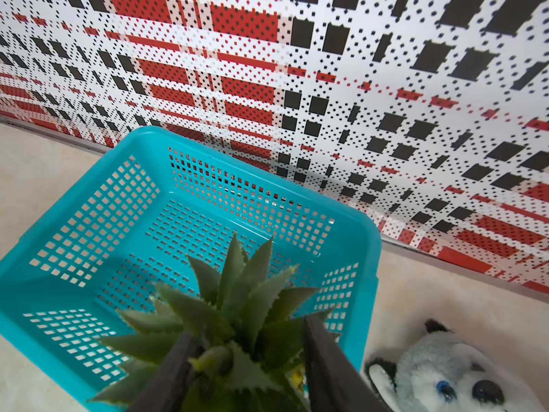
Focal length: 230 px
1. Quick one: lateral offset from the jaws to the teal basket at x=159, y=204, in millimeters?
left: 158 mm
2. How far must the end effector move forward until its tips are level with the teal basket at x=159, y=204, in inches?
11.5 in
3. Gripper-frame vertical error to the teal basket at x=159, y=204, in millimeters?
down: 88 mm
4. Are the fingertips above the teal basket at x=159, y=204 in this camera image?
no
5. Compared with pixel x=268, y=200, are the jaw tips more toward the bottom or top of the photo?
bottom
